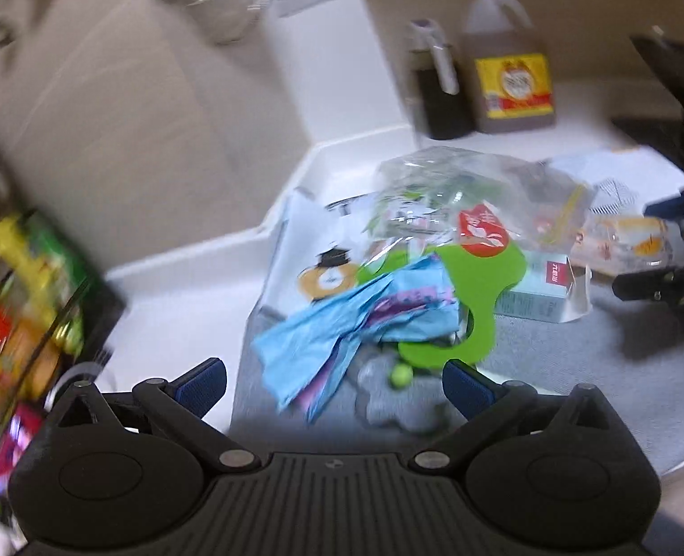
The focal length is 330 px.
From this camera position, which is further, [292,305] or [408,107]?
[408,107]

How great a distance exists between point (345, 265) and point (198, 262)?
0.173 m

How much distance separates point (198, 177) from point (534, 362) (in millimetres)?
319

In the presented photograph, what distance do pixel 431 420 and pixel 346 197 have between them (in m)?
0.316

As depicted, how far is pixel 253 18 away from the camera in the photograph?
0.299 m

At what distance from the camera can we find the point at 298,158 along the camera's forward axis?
426 millimetres

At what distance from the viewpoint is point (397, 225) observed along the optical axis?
0.732 ft

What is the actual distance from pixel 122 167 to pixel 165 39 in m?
0.147

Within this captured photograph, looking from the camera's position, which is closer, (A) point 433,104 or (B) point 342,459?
(B) point 342,459

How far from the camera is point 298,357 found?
198 millimetres

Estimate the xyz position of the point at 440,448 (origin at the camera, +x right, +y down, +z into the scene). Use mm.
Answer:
(22, 37, 63)

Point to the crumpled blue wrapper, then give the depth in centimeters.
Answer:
[347, 321], 19.5 centimeters

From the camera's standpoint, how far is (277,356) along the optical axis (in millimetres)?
204

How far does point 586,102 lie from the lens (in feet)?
1.402

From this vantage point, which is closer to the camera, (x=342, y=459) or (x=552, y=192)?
(x=342, y=459)

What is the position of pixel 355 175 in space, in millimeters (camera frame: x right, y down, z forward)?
(20, -152, 476)

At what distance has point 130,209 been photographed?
1.074 ft

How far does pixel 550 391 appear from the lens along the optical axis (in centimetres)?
15.9
